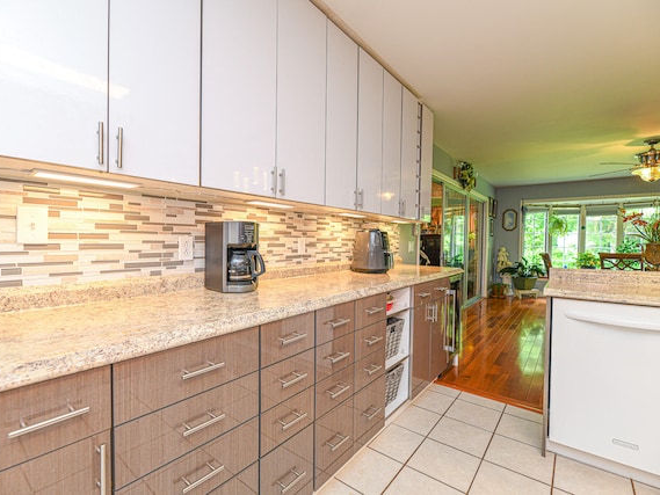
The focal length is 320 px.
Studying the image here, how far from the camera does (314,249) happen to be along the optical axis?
7.60 ft

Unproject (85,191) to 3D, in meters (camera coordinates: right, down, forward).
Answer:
(-0.92, -0.21, 1.27)

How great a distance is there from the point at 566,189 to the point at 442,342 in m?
5.90

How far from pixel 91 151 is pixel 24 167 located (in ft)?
0.65

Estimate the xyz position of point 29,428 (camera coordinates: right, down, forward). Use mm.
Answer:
(-598, 362, 677)

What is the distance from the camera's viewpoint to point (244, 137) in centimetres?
139

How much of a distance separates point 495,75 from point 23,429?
3051 millimetres

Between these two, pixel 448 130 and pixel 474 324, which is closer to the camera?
pixel 448 130

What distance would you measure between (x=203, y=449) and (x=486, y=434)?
1.73 metres

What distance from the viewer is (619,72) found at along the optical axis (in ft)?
7.48

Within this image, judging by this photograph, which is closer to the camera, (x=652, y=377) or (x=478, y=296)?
(x=652, y=377)

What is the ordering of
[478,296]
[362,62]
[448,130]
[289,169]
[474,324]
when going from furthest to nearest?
[478,296], [474,324], [448,130], [362,62], [289,169]

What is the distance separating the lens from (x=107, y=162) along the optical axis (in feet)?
3.31

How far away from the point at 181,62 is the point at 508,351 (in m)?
3.72

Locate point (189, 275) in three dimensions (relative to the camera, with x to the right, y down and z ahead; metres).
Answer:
(-0.65, 0.13, 1.56)

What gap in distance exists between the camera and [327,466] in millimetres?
1473

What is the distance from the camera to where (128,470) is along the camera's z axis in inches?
32.4

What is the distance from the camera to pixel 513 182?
6.67m

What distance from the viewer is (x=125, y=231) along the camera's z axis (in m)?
1.38

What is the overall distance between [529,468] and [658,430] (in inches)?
24.1

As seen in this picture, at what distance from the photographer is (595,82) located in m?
2.45

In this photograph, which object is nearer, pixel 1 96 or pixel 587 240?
pixel 1 96

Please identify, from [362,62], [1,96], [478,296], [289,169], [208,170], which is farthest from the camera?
[478,296]
